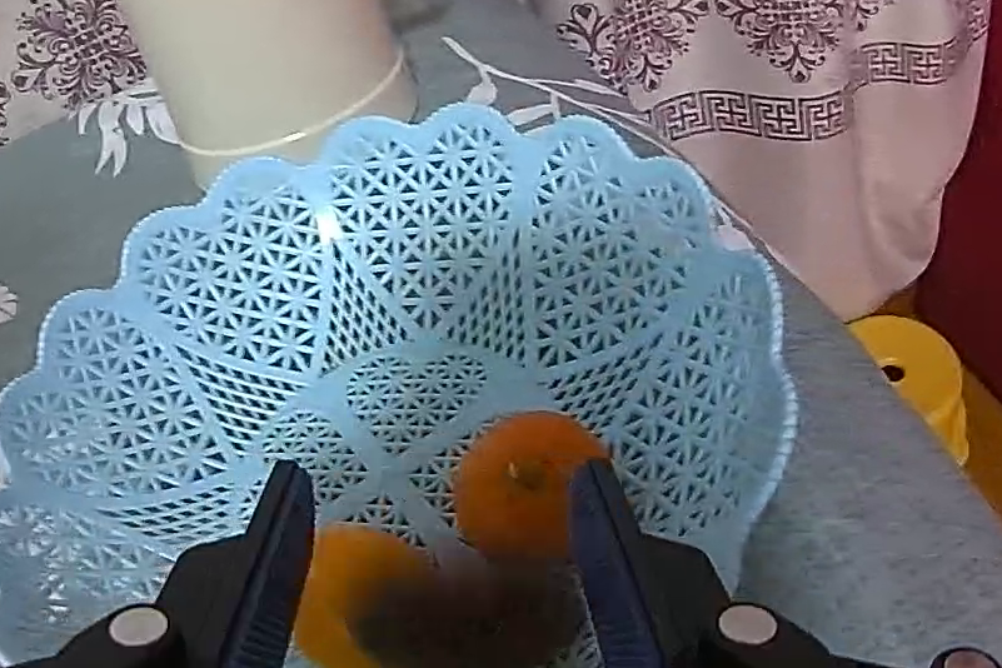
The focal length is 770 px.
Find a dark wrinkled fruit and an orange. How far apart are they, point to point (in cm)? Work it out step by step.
Dark wrinkled fruit: pixel (457, 628), depth: about 16.2 cm
Orange: pixel (512, 482), depth: about 17.0 cm
Gap in the image plane: about 3.5 cm
Depth gap = 17.0 - 16.2 = 0.8 cm
Distance = sqrt(gap in the image plane^2 + depth gap^2) = sqrt(3.5^2 + 0.8^2) = 3.6 cm
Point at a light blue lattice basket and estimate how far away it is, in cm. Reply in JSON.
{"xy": [345, 312], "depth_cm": 26.6}
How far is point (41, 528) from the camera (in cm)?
18.4
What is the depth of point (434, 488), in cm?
21.2
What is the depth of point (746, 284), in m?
0.171
